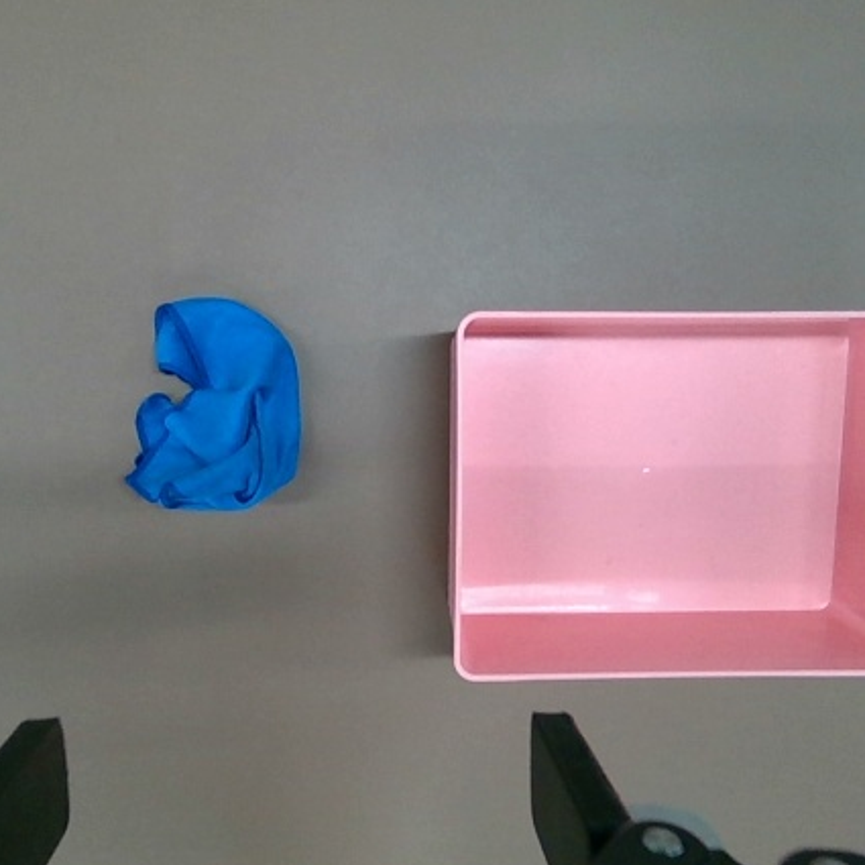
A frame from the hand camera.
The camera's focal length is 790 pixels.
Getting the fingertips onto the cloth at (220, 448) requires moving 79 millimeters left, 8 millimeters up and 408 millimeters forward.
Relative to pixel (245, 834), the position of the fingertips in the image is higher.
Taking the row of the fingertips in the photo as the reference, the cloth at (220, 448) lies above it.
